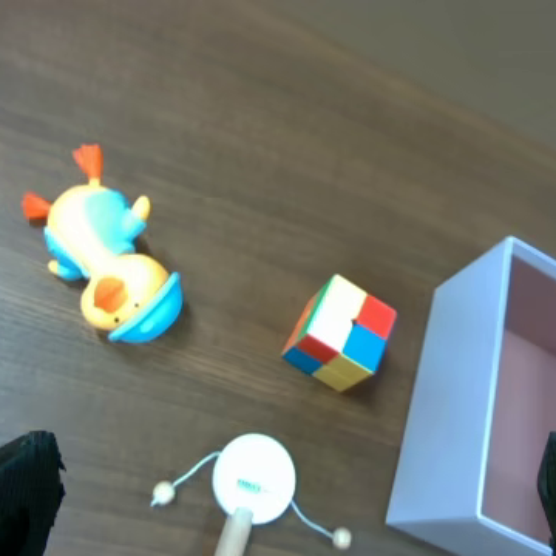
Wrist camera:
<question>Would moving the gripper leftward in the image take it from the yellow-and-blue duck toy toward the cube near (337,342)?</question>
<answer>no</answer>
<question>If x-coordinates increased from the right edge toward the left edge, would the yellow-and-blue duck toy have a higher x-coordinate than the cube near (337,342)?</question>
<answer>yes</answer>
